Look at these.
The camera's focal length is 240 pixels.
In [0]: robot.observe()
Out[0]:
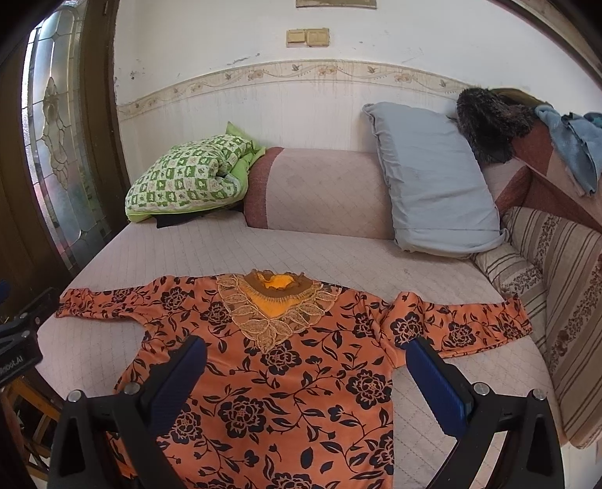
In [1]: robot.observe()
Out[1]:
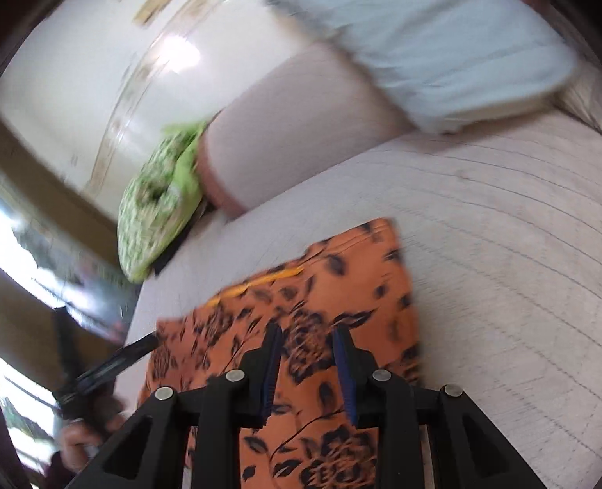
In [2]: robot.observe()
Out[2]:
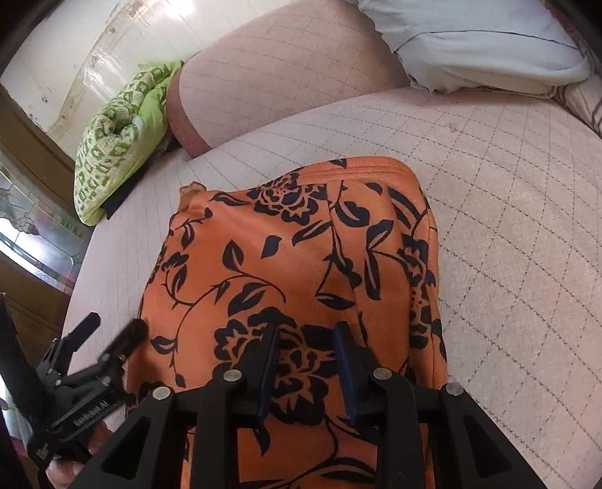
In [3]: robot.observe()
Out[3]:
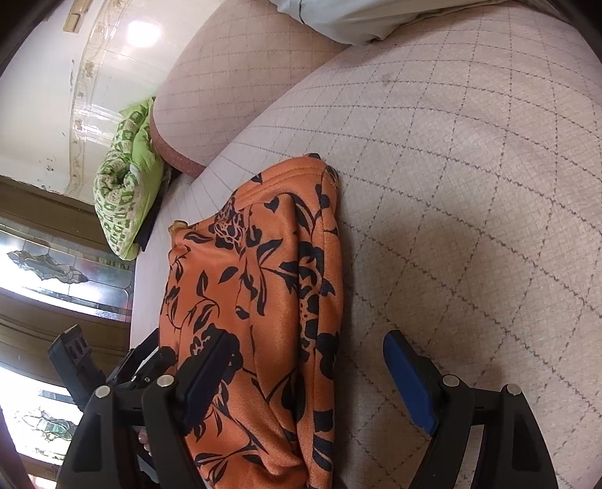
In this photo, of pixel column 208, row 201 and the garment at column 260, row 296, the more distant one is pixel column 208, row 201.
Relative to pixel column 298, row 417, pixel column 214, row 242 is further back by 5 inches.
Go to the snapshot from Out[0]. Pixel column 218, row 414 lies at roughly 10 inches from the camera.
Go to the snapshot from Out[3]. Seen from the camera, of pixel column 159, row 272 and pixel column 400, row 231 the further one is pixel column 159, row 272.
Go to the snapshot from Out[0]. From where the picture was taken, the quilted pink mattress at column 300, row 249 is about 27 inches away.
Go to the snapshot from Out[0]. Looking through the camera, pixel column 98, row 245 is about 37 inches away.
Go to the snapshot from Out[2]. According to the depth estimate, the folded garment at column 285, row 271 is 6 inches from the camera.
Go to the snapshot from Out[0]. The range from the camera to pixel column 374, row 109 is 29 inches.
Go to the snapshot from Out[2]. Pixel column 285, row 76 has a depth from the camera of 13 inches.
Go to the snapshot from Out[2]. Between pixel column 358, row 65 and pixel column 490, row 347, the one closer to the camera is pixel column 490, row 347.
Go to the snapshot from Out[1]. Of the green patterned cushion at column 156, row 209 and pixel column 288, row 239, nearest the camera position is pixel column 288, row 239.
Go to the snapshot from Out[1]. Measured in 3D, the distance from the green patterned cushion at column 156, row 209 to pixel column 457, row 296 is 22 inches.
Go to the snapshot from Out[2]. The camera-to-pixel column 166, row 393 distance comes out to 2 inches.
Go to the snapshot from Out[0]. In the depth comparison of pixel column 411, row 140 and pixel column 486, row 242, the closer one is pixel column 486, row 242.
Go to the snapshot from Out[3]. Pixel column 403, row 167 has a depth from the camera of 6 inches.
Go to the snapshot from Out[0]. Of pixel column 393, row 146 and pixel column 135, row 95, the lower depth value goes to pixel column 393, row 146.
